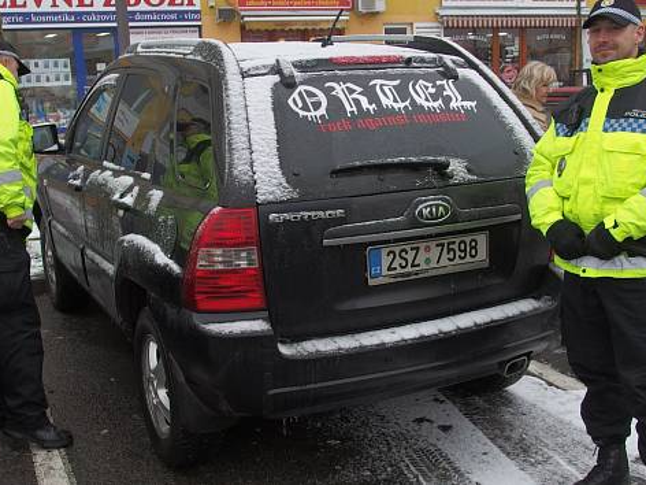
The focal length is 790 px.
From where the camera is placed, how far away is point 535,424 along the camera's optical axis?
3670 mm

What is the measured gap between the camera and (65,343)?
5036 mm

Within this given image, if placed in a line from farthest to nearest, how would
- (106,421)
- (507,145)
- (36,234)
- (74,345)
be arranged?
(36,234) → (74,345) → (106,421) → (507,145)

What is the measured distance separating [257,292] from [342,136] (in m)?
0.67

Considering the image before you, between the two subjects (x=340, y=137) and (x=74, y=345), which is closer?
(x=340, y=137)

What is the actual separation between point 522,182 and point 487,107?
38cm

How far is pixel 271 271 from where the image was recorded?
275cm

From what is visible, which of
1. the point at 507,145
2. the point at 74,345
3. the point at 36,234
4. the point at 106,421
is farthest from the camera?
the point at 36,234

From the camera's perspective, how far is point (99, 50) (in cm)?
1427

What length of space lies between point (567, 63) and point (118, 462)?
645 inches

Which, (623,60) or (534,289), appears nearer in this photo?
(623,60)

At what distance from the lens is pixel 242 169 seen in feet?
9.05

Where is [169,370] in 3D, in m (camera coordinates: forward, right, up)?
(3.05, -0.59, -0.49)

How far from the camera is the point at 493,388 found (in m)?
4.02

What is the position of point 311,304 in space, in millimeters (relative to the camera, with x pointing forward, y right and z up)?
(2809, -41, -221)

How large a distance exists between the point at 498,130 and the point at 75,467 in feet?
7.55

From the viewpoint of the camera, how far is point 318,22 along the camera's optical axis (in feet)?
49.8

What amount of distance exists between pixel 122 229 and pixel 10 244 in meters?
0.48

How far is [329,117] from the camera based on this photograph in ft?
9.73

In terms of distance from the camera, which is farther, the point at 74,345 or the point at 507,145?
the point at 74,345

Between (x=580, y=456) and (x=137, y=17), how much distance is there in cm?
1266

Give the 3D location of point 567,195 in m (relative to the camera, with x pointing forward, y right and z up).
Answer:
(2.84, 0.87, 0.17)

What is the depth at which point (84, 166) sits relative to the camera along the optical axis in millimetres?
4353
